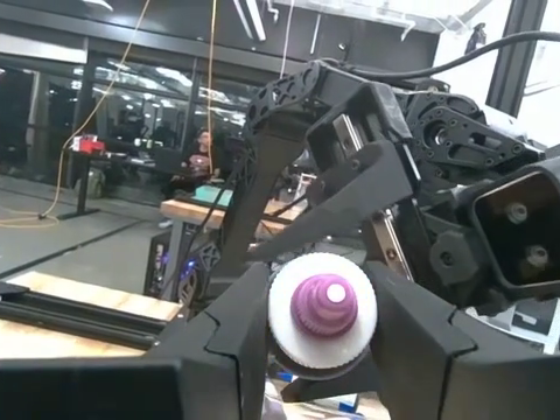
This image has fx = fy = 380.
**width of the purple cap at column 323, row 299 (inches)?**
0.6

